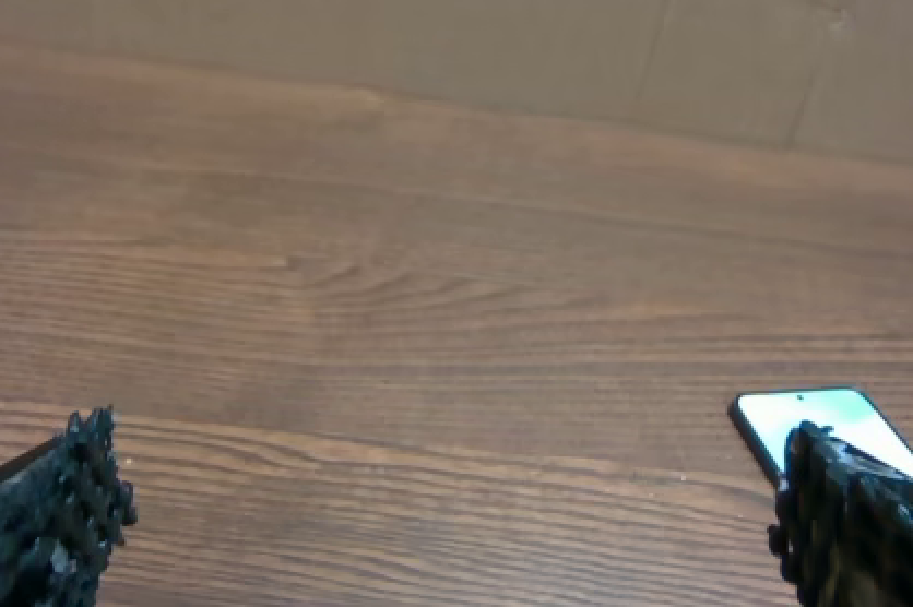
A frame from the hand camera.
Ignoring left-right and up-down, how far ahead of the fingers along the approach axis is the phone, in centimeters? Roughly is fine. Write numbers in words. twenty centimetres
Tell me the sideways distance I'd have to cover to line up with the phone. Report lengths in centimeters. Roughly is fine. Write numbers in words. fifteen centimetres to the right
